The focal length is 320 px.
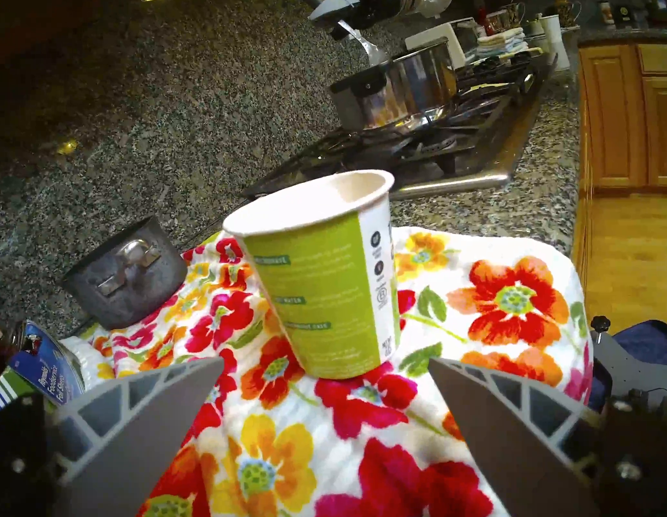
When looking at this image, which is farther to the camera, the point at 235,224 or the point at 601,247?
the point at 601,247

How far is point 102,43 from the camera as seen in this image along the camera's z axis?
1.574 ft

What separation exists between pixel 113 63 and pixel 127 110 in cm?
9.4

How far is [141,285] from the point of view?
0.368 meters

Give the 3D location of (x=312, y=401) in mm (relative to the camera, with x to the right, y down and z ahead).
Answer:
(-11, 80, 169)

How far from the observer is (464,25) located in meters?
1.153

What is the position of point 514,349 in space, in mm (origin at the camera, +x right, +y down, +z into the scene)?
(91, 45, 149)

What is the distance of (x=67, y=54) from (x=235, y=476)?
0.695m

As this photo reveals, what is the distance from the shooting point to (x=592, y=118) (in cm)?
135.6

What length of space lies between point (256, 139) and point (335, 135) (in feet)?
0.688

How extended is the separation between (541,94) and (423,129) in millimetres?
259

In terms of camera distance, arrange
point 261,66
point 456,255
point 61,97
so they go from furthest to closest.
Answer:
1. point 261,66
2. point 61,97
3. point 456,255

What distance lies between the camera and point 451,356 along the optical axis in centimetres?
16.0

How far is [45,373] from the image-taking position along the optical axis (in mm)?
204

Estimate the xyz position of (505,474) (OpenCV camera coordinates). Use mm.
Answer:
(43, 52, 67)

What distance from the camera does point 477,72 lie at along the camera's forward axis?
791mm

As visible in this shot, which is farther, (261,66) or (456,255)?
(261,66)

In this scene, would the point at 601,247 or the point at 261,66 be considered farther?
the point at 601,247

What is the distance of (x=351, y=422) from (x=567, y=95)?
61.0 cm

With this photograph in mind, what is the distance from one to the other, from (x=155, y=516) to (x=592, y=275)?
1.547 m

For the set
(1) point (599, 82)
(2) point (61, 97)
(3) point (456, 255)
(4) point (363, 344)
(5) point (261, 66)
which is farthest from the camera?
(1) point (599, 82)

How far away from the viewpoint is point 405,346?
0.584 feet

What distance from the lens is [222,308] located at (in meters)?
0.303
